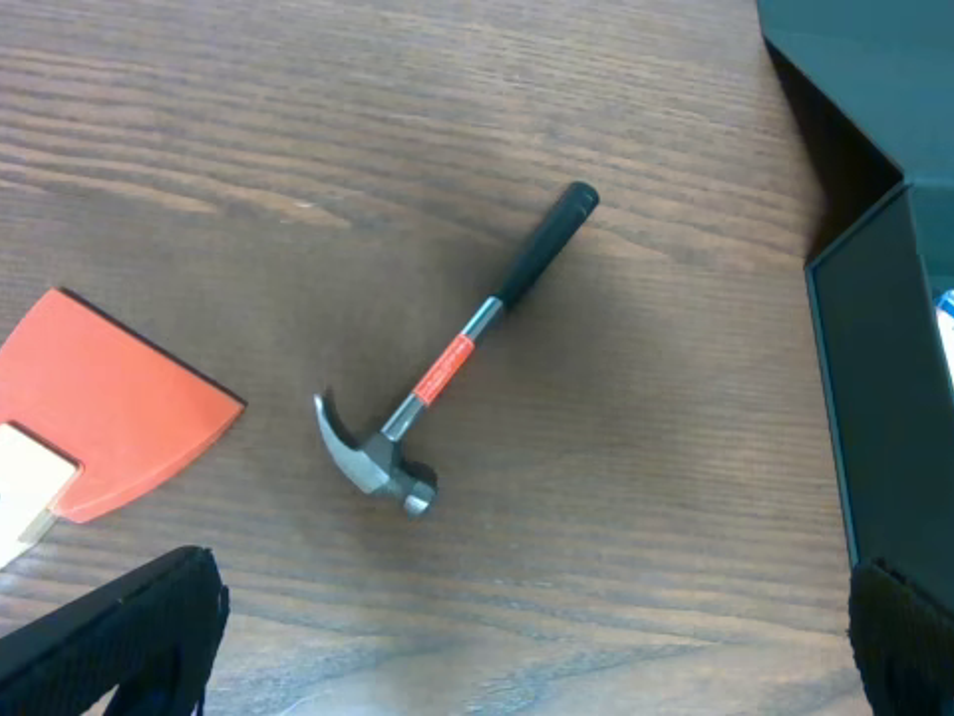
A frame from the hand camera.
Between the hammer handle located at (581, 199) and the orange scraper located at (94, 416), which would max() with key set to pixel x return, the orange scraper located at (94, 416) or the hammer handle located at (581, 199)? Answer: the hammer handle
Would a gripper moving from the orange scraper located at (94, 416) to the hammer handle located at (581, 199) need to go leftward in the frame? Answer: no
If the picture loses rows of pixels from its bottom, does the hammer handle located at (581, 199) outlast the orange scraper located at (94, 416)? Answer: yes
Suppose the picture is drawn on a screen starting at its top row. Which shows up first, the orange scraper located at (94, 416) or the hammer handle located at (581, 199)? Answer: the hammer handle
